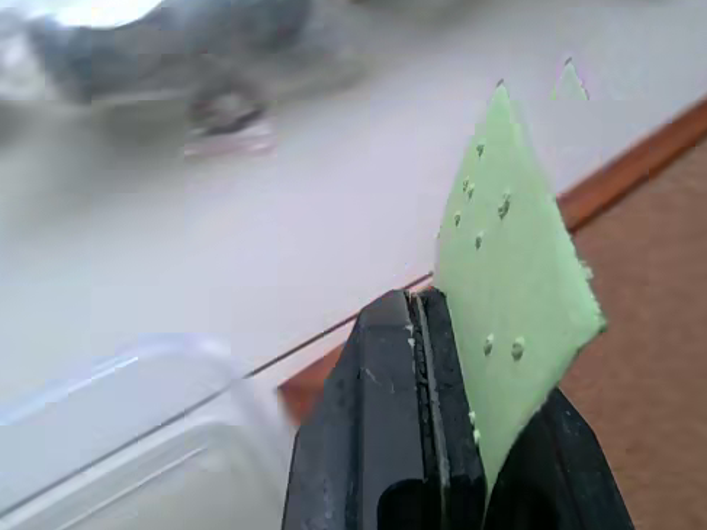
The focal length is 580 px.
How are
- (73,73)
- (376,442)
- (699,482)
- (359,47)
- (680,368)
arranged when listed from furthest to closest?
(359,47) > (73,73) > (680,368) > (699,482) > (376,442)

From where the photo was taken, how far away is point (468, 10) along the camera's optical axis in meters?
0.387

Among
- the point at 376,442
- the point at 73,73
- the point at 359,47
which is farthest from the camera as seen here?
the point at 359,47

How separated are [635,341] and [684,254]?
5.5 centimetres

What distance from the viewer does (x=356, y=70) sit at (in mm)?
353

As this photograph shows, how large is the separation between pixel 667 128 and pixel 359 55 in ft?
0.606

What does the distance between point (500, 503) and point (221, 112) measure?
303 mm

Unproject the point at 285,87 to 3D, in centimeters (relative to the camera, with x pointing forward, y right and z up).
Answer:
(34.1, -4.0, 10.5)

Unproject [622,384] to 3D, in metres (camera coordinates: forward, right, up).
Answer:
(0.230, 0.109, -0.049)

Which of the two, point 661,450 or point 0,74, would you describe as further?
point 0,74

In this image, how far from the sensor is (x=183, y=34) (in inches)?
11.13

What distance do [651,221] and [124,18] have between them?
0.262 metres

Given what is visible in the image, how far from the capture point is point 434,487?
60 mm

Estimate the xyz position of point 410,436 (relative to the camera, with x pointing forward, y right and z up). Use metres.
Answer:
(0.061, 0.006, -0.018)

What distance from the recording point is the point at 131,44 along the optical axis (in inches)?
10.55

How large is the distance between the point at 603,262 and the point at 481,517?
0.226 m

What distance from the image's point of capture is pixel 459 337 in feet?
0.246

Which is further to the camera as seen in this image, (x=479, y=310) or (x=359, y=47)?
(x=359, y=47)

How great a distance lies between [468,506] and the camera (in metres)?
0.062

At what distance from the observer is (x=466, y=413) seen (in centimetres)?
6.7

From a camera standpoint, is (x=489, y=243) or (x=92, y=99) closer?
(x=489, y=243)

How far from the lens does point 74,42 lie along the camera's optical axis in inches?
10.01

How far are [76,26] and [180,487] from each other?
19.9 cm
